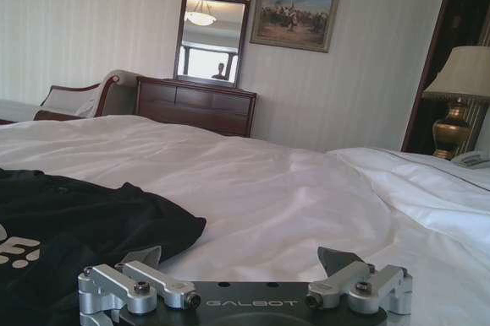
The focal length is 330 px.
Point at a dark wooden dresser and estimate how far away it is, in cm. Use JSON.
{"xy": [217, 109], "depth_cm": 313.5}
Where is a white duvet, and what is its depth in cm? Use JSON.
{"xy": [274, 202], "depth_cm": 66.3}
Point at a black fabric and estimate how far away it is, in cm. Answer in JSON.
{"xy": [19, 322], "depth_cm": 25.6}
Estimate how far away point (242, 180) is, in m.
0.754
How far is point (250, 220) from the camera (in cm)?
55.4
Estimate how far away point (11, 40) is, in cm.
376.4
